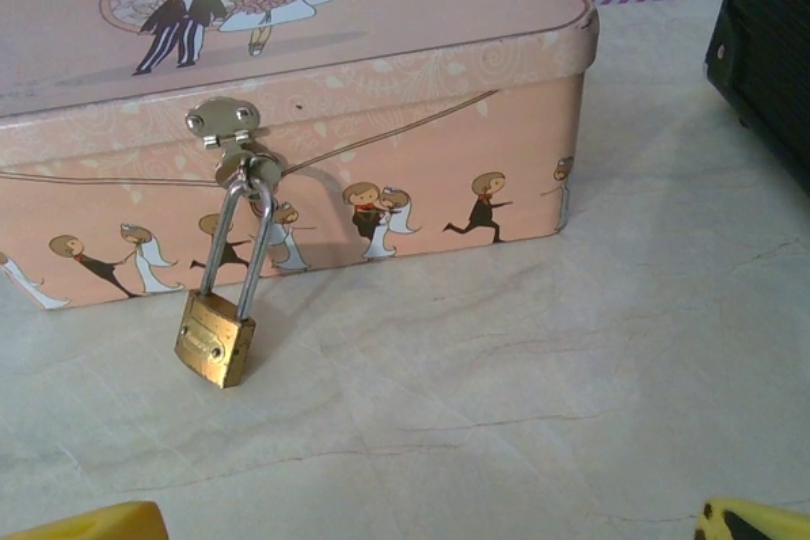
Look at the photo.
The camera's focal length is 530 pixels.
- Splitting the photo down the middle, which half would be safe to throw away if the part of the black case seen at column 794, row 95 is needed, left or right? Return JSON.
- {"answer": "left"}
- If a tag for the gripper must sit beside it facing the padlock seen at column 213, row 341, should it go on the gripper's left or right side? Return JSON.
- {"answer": "left"}
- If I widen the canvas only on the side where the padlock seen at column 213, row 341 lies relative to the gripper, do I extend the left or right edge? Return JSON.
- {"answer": "left"}
